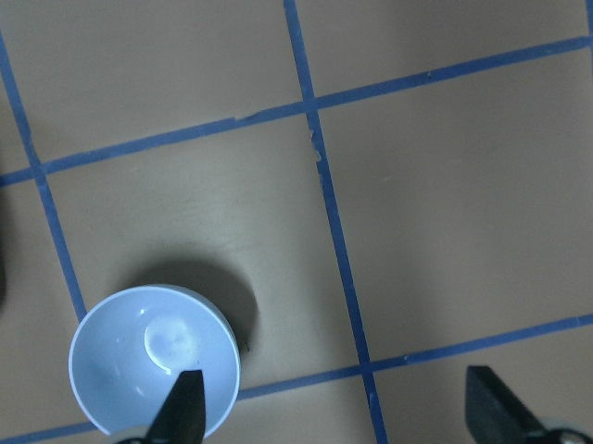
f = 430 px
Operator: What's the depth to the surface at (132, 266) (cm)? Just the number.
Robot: 37.9
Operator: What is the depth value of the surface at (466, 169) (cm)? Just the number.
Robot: 36.3
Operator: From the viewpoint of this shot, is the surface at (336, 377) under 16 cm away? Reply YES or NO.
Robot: NO
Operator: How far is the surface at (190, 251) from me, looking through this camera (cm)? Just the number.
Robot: 37.6
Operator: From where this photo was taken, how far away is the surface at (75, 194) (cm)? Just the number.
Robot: 36.9
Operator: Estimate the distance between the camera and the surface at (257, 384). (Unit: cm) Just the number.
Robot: 39.3
